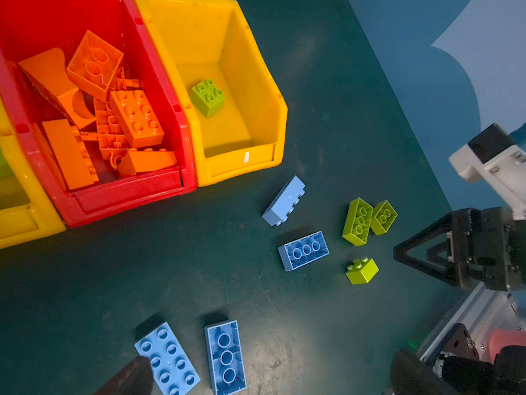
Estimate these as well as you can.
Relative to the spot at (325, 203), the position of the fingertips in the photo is lower.
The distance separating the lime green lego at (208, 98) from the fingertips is 29 centimetres.
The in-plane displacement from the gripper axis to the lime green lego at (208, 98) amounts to 7 centimetres left and 9 centimetres up.
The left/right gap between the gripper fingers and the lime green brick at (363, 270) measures 13 centimetres right.
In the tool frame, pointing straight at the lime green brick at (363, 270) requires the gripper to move down.
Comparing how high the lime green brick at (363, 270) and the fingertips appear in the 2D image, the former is higher.
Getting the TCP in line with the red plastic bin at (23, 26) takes 20 centimetres left and 14 centimetres up.
